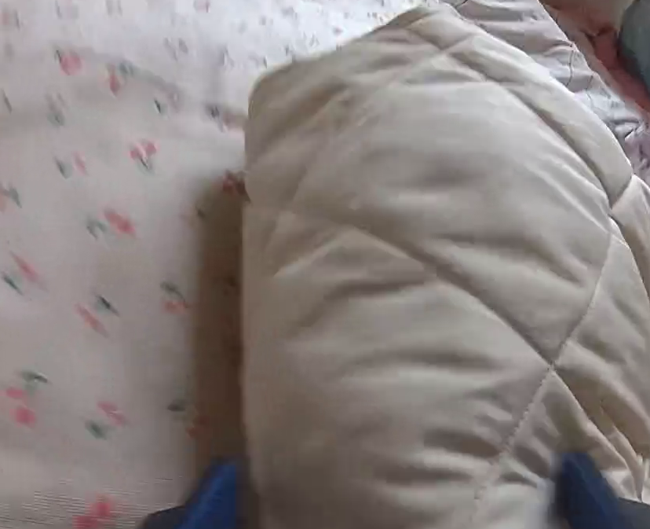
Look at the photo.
Query: What is the distance between the camera and the spot at (129, 369)? (Unit: cm) Reply in plain English.
Result: The camera sees the spot at (129, 369) at a depth of 14.0 cm.
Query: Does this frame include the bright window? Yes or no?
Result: no
Query: From where this photo was taken, how far away is the spot at (608, 51)? (Unit: cm) Reply in plain English.
Result: The camera is separated from the spot at (608, 51) by 89.4 cm.
